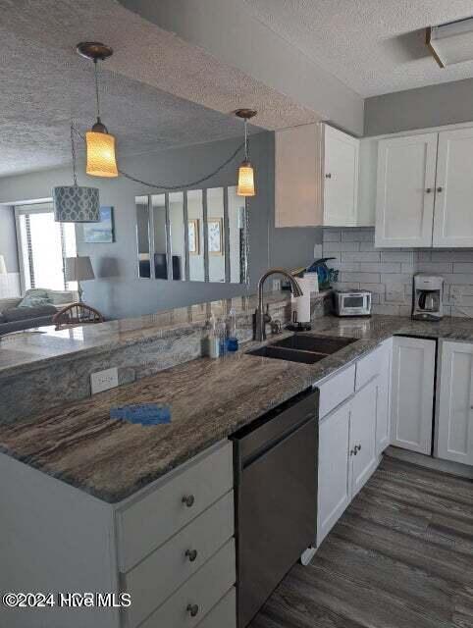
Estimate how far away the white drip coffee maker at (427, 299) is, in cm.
303.7
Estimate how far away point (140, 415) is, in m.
1.428
